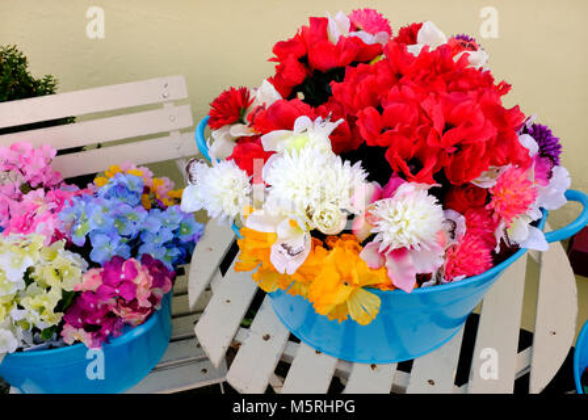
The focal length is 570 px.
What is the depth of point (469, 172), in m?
0.630
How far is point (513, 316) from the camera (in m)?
0.895
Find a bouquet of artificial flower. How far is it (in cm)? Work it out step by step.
Pixel: (374, 164)
Opposite edges: (188, 172), (558, 159)
Size in the image = sqrt((558 - 188)**2 + (172 - 159)**2) = 370 px
True size ~ 43.0 cm
Distance = focal length * true size / size in the image = 570 * 43.0 / 370 = 66.2 cm
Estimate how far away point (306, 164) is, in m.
0.626
